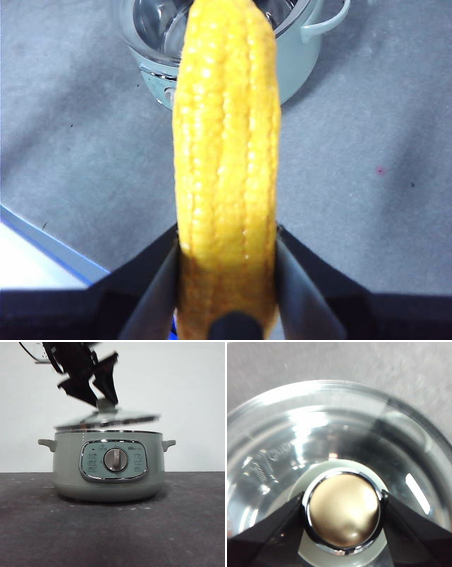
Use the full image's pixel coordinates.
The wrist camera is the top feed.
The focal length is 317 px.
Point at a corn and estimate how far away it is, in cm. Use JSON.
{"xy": [226, 162], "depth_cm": 9.8}
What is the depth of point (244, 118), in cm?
9.7
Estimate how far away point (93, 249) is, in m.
0.42
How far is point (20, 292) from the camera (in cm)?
5.7
